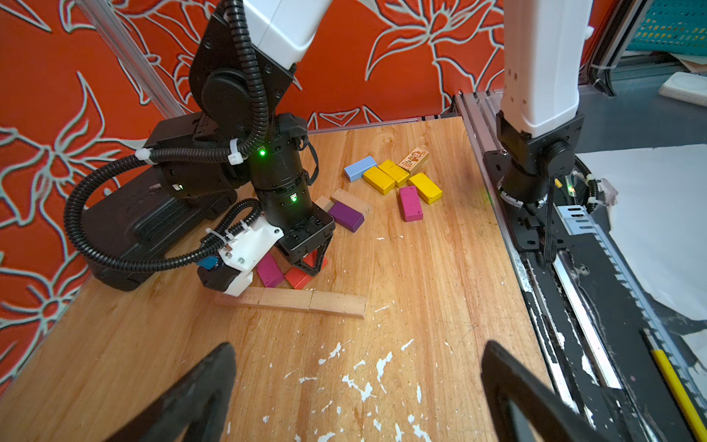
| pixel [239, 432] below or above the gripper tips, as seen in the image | below |
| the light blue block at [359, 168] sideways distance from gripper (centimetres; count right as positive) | 0.4 |
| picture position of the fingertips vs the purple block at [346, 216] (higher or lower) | lower |
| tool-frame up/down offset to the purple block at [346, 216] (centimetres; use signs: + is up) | -10.7 |
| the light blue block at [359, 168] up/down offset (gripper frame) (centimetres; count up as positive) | -5.8 |
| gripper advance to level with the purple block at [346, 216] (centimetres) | 31.1 |
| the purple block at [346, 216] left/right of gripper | left |
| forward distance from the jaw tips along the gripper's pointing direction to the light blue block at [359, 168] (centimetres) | 40.9 |
